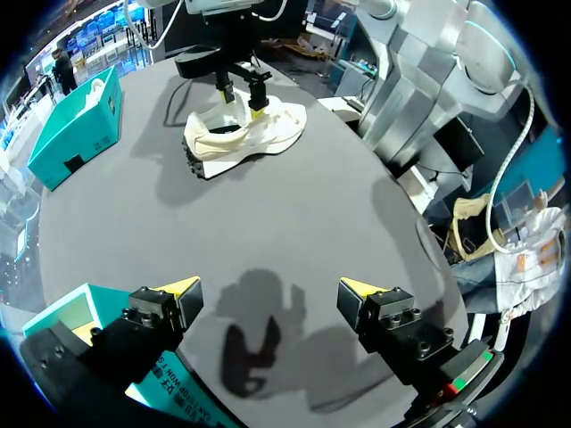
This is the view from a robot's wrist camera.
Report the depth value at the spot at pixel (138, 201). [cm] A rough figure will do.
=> It's about 29 cm away.
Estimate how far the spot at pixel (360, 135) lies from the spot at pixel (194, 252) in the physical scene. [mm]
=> 874 mm or so.
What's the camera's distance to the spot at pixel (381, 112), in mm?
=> Roughly 608 mm.
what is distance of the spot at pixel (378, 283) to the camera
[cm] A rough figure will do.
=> The camera is 31 cm from the spot at pixel (378, 283).
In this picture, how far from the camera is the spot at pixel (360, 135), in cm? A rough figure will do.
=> I'd estimate 81 cm.
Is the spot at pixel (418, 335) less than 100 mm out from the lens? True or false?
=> True
